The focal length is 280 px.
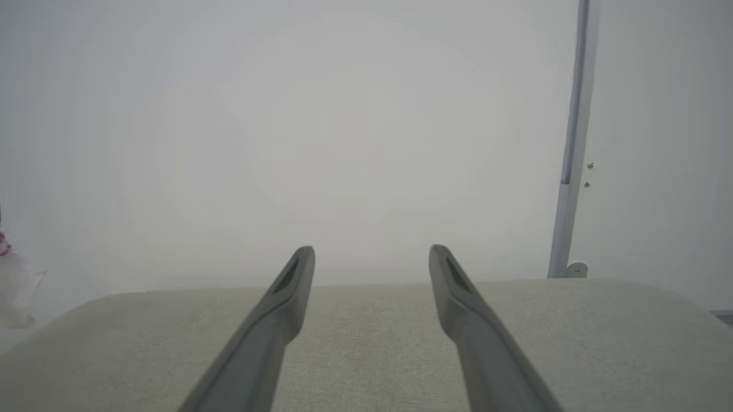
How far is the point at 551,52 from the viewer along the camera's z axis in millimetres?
438

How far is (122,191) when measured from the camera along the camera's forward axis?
631mm

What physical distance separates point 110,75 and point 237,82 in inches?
10.81

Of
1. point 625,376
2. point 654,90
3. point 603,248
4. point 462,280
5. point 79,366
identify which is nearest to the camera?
point 462,280

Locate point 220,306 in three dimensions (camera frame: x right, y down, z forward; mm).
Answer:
(-237, 166, 459)

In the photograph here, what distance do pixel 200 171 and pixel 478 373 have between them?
652mm

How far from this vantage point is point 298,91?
512mm

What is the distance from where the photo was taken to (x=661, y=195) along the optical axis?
550mm

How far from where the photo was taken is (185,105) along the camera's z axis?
543 mm

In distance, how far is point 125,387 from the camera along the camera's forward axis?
0.33 metres

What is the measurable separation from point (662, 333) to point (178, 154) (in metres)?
0.82

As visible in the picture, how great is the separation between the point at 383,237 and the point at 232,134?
36.7cm

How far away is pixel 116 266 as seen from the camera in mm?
715

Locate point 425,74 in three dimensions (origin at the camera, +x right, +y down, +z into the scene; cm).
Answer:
(10.4, -22.4, 47.7)

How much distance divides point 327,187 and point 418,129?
0.21 meters

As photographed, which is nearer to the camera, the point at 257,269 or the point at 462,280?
the point at 462,280

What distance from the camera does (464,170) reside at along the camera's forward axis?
0.53m

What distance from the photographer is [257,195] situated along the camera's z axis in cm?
59.4

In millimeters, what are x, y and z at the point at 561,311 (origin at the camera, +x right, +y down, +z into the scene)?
(256, 137, 361)

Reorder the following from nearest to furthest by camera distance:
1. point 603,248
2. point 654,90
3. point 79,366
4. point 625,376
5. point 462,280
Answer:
point 462,280 → point 625,376 → point 79,366 → point 654,90 → point 603,248

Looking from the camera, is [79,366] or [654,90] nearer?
[79,366]

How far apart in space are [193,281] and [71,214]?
0.35m
